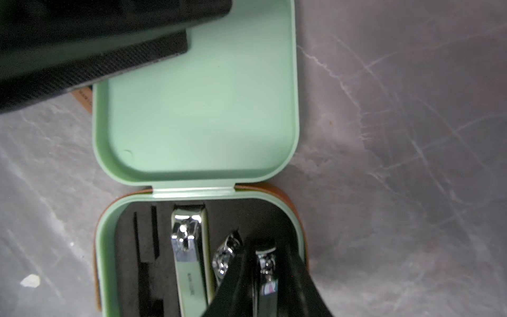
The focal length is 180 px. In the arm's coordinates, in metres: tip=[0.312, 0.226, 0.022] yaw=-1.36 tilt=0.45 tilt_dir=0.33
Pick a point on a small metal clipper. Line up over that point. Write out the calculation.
Small metal clipper: at (266, 263)
Where the gripper would land: (258, 257)
Gap right in the image ≈ 0.004 m
Gap up in the image ≈ 0.000 m
Image right, in the arm's axes = (cos(yaw), sin(yaw)) = (cos(-1.36), sin(-1.36)) = (0.209, -0.978)
Image up, in the arm's axes = (-sin(yaw), cos(yaw)) = (0.978, 0.209)
Move = gap right × image right + gap up × image up = 0.004 × (0.209, -0.978) + 0.000 × (0.978, 0.209) = (0.001, -0.004) m
Goal = tip + move = (0.312, 0.226) + (0.001, -0.004) = (0.313, 0.222) m
Distance to move = √(0.001² + (-0.004)²) = 0.004 m
Lined up before the move (within 0.02 m)? 0.004 < 0.02, so yes
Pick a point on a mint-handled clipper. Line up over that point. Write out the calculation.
Mint-handled clipper: at (189, 260)
Where the gripper would land: (258, 257)
Gap right in the image ≈ -0.039 m
Gap up in the image ≈ -0.004 m
Image right, in the arm's axes = (cos(yaw), sin(yaw)) = (cos(-1.36), sin(-1.36)) = (0.209, -0.978)
Image up, in the arm's axes = (-sin(yaw), cos(yaw)) = (0.978, 0.209)
Move = gap right × image right + gap up × image up = -0.039 × (0.209, -0.978) + (-0.004) × (0.978, 0.209) = (-0.012, 0.037) m
Goal = tip + move = (0.312, 0.226) + (-0.012, 0.037) = (0.300, 0.263) m
Distance to move = √((-0.012)² + 0.037²) = 0.039 m
Lined up before the move (within 0.02 m)? 0.039 ≥ 0.02, so no
